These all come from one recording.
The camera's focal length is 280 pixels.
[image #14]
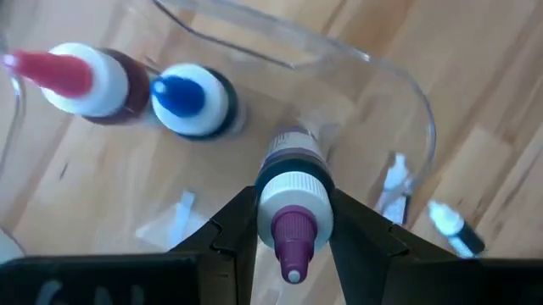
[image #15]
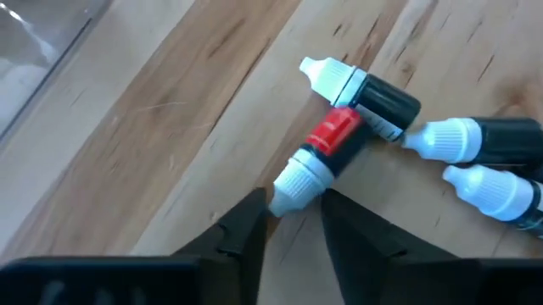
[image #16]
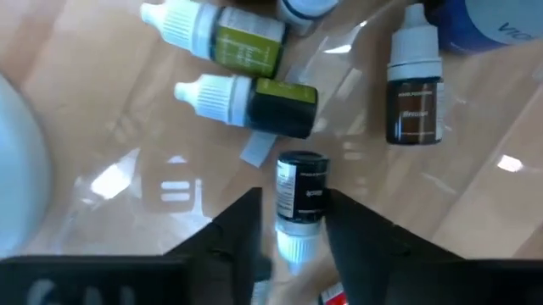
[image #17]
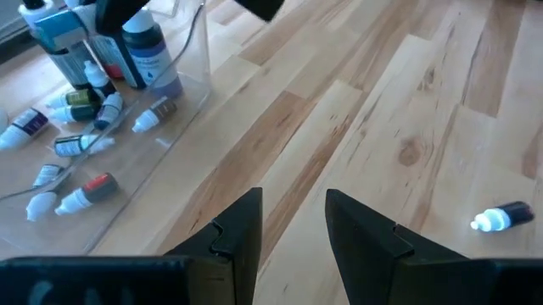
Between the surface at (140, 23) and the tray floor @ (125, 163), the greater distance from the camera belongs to the tray floor @ (125, 163).
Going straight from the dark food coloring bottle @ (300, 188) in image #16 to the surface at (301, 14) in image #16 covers 6.1 cm.
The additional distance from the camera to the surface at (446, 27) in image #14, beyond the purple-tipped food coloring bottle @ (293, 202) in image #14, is 12.4 cm.
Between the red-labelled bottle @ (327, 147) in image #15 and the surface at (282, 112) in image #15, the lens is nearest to the red-labelled bottle @ (327, 147) in image #15.
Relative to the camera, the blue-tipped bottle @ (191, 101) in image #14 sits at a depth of 11.0 cm.
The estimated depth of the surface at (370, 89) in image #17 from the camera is 33.6 cm.
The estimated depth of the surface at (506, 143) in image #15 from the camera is 10.8 cm.
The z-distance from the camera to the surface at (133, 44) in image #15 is 13.2 cm.
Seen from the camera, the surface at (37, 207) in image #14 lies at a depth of 21.9 cm.
